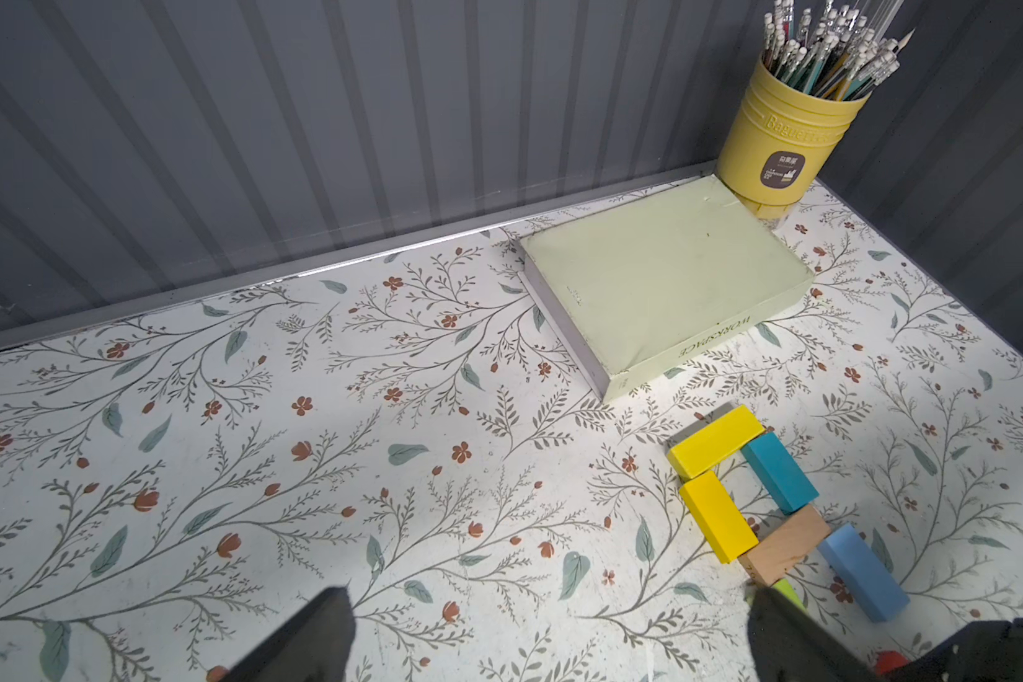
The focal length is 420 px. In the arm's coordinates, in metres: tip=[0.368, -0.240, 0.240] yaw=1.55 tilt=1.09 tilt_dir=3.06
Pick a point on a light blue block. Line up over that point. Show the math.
Light blue block: at (863, 571)
Going straight down, the gripper lands at: (512, 658)
Gap right in the picture ≈ 0.261 m
Gap up in the picture ≈ 0.050 m
Picture right, in the arm's axes = (cos(yaw), sin(yaw)) = (cos(1.55), sin(1.55)) = (0.021, 1.000)
Picture up, in the arm's axes = (-sin(yaw), cos(yaw)) = (-1.000, 0.021)
Move = gap right × picture right + gap up × picture up = 0.261 × (0.021, 1.000) + 0.050 × (-1.000, 0.021) = (-0.045, 0.262) m
New position = tip + move = (0.368, -0.240) + (-0.045, 0.262) = (0.323, 0.022) m
Distance to move = √((-0.045)² + 0.262²) = 0.266 m
Lined up before the move (within 0.02 m)? 0.266 ≥ 0.02, so no
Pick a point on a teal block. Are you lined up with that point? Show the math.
Teal block: at (779, 472)
Going straight down, the gripper lands at: (512, 658)
Gap right in the picture ≈ 0.218 m
Gap up in the picture ≈ 0.122 m
Picture right, in the arm's axes = (cos(yaw), sin(yaw)) = (cos(1.55), sin(1.55)) = (0.021, 1.000)
Picture up, in the arm's axes = (-sin(yaw), cos(yaw)) = (-1.000, 0.021)
Move = gap right × picture right + gap up × picture up = 0.218 × (0.021, 1.000) + 0.122 × (-1.000, 0.021) = (-0.117, 0.221) m
New position = tip + move = (0.368, -0.240) + (-0.117, 0.221) = (0.251, -0.019) m
Distance to move = √((-0.117)² + 0.221²) = 0.250 m
Lined up (within 0.02 m)? 0.250 ≥ 0.02, so no
